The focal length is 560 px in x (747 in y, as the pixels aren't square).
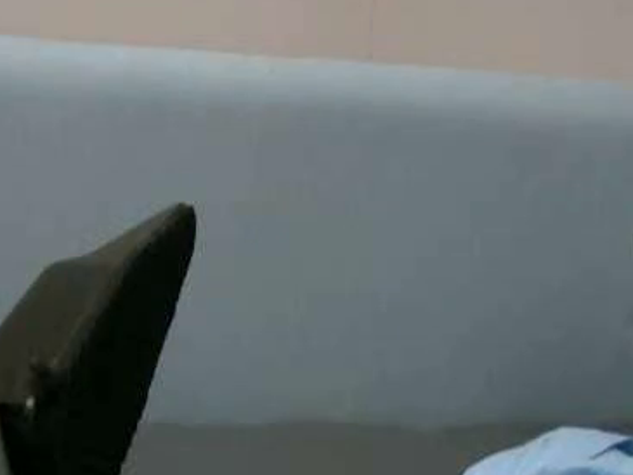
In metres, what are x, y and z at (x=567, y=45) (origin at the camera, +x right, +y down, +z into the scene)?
(0.383, -0.219, 0.827)

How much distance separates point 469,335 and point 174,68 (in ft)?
1.576

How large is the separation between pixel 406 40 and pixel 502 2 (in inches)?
5.79

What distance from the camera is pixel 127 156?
74.7 centimetres

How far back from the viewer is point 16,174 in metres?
0.752

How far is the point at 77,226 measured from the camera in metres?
0.760

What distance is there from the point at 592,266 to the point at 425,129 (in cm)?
28.0

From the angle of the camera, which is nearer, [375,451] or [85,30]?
[375,451]

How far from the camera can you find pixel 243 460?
688 mm

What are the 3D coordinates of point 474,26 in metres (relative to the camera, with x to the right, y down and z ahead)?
(0.236, -0.236, 0.825)

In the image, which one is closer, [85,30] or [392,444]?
[392,444]

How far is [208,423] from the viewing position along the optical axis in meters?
0.791

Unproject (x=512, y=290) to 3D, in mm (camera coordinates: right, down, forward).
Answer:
(274, 56, 769)

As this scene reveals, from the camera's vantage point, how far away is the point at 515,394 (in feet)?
2.595

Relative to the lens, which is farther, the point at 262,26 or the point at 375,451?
the point at 262,26

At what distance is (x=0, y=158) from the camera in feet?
2.460

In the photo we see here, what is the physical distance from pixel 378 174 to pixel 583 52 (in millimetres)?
367

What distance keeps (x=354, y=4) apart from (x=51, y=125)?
1.392 ft

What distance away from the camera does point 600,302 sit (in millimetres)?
772

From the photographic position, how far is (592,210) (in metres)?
0.752

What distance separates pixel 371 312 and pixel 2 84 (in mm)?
518
